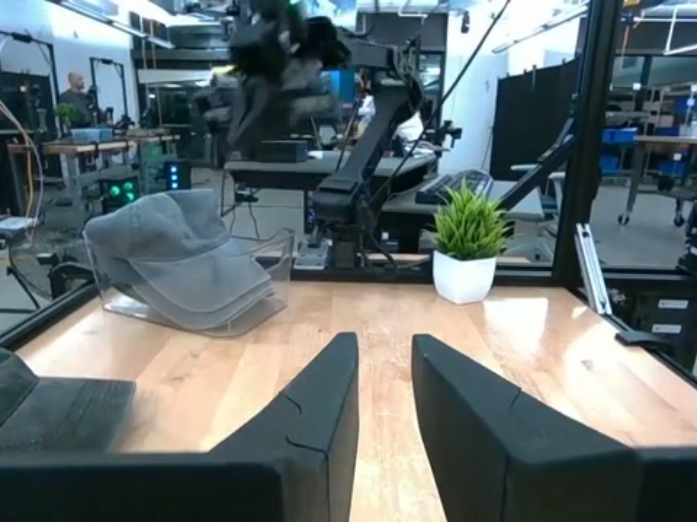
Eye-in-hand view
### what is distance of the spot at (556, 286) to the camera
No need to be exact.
0.78 meters

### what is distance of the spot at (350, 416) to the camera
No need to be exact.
0.08 meters

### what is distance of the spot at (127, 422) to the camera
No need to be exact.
0.40 meters

